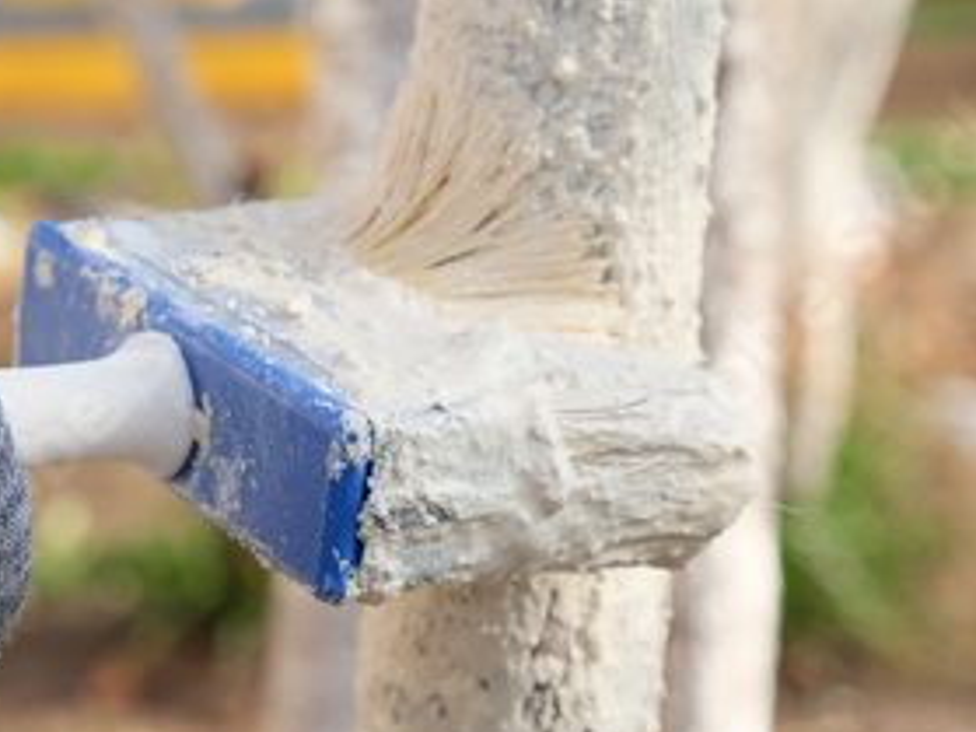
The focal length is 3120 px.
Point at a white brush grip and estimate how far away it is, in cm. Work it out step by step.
Pixel: (103, 408)
Endpoints: (5, 411), (190, 401)
Apparent size = √((190 - 5)² + (411 - 401)²) = 185 px
True size ≈ 4.0 cm
Distance = focal length × true size / apparent size = 3120 × 4.0 / 185 = 67.5 cm
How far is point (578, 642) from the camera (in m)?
0.720
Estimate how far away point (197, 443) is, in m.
0.683
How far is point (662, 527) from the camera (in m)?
0.678
